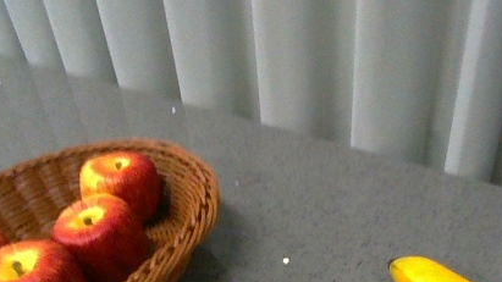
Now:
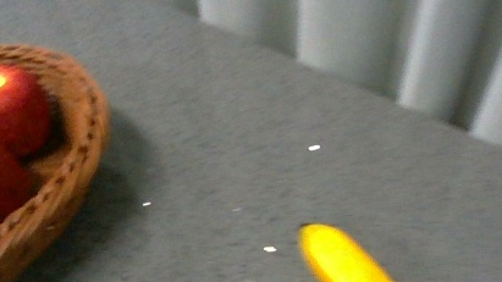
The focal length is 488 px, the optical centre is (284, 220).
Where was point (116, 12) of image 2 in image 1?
[188, 122]
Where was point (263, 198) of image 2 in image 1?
[347, 248]
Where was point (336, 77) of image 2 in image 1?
[386, 156]
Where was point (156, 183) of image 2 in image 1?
[251, 243]
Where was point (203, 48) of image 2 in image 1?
[267, 142]
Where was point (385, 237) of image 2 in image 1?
[461, 270]
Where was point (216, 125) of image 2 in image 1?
[292, 197]
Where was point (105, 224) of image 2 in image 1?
[213, 276]
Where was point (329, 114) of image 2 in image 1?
[387, 183]
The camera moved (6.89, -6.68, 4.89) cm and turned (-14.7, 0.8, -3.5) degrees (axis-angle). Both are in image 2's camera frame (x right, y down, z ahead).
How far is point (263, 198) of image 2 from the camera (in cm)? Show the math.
Same point in image 1: (347, 248)
Lens distortion: small
Corrected for the turn = (347, 248) rotated by (14.7, -0.8, 3.5) degrees = (343, 125)
Shift in x = 343 − 263 = 80 px
Pixels from centre = 343 − 284 = 59 px
Depth = (focal length × move right − pixels from centre × move ahead) / shift = (488 × 6.89 − 59 × 4.89) / 80 = (3362.32 − 288.51) / 80 = 3073.81 / 80 = 38.4 cm
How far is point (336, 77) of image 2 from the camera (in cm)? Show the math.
Same point in image 1: (386, 156)
Lens distortion: small
Corrected for the turn = (386, 156) rotated by (14.7, -0.8, 3.5) degrees = (394, 28)
Shift in x = 394 − 336 = 58 px
Pixels from centre = 394 − 284 = 110 px
Depth = (focal length × move right − pixels from centre × move ahead) / shift = (488 × 6.89 − 110 × 4.89) / 58 = (3362.32 − 537.9) / 58 = 2824.42 / 58 = 48.7 cm
